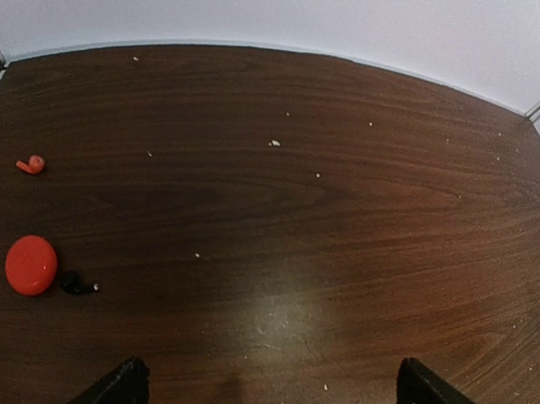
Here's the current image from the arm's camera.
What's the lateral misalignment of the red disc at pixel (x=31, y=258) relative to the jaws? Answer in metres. Left: 0.193m
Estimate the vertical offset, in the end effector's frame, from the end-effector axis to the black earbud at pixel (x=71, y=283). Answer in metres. Down: 0.040m
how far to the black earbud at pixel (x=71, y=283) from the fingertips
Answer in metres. 0.193m
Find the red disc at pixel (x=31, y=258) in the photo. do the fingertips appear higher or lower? Lower
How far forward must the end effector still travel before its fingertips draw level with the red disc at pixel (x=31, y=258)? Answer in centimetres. 9.6cm
